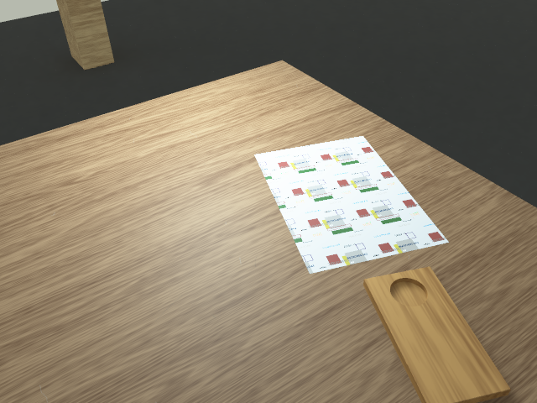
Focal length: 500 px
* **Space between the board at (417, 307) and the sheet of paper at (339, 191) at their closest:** 3.8 cm
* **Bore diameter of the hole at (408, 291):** 4.6 cm
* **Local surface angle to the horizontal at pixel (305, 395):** 0°
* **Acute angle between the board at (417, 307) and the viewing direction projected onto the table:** 12°
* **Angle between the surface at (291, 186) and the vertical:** 90°
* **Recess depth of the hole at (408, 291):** 0.7 cm
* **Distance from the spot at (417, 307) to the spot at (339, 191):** 25.5 cm
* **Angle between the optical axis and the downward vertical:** 51°
